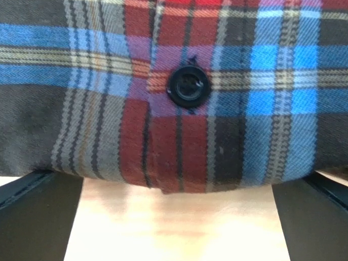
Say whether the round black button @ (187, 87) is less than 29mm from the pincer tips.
No.

